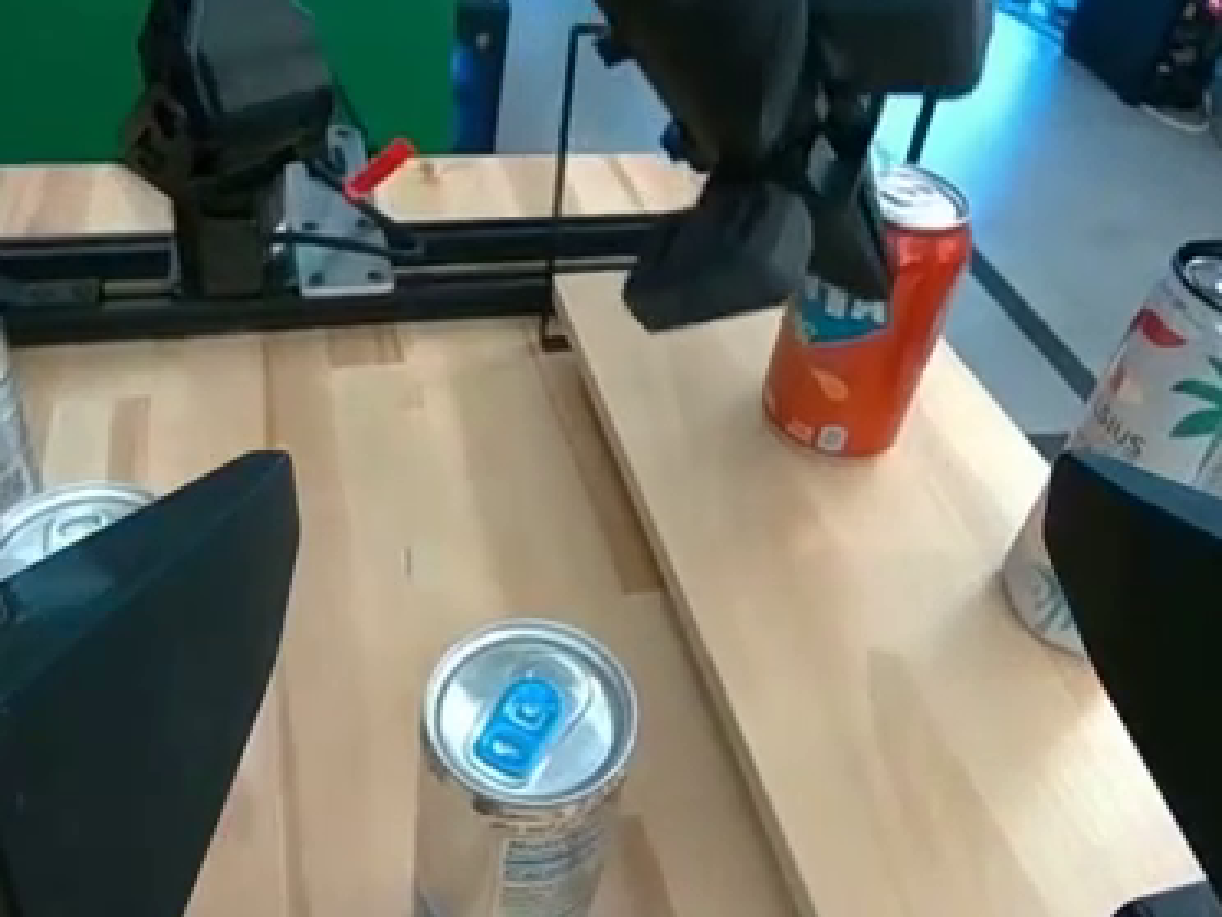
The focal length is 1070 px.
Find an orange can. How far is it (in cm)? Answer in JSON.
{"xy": [855, 340], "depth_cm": 43.6}
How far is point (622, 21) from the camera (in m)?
0.33
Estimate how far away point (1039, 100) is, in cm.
324.4
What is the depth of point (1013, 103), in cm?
319.8
